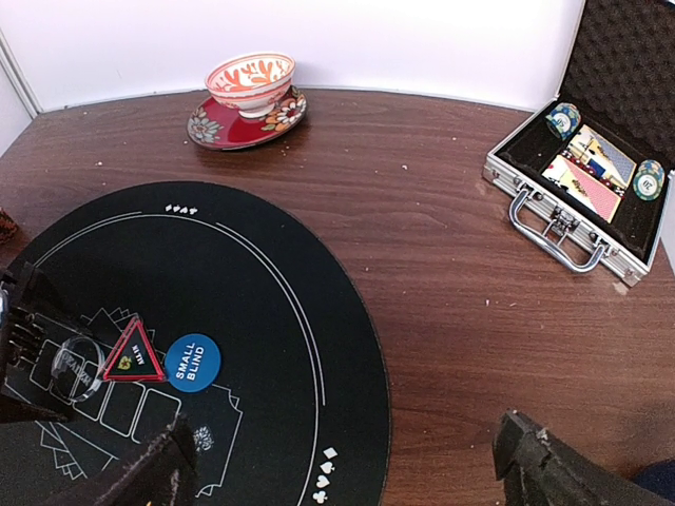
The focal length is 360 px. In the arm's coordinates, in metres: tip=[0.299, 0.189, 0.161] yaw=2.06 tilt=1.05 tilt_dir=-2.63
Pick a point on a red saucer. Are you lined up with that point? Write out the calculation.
Red saucer: at (216, 128)
Where the gripper would land if lowered vertically: (357, 463)
Gap right in the image ~ -0.170 m
Gap up in the image ~ 0.370 m
Image right, in the arm's axes = (cos(yaw), sin(yaw)) = (cos(2.06), sin(2.06)) = (-0.470, 0.883)
Image up, in the arm's axes = (-sin(yaw), cos(yaw)) = (-0.883, -0.470)
Move = gap right * image right + gap up * image up = -0.170 * (-0.470, 0.883) + 0.370 * (-0.883, -0.470) = (-0.247, -0.324) m
New position = tip + move = (0.299, 0.189) + (-0.247, -0.324) = (0.052, -0.135) m
Length of the move = sqrt((-0.247)**2 + (-0.324)**2) = 0.407 m
Lined up (within 0.02 m)? 0.407 >= 0.02, so no
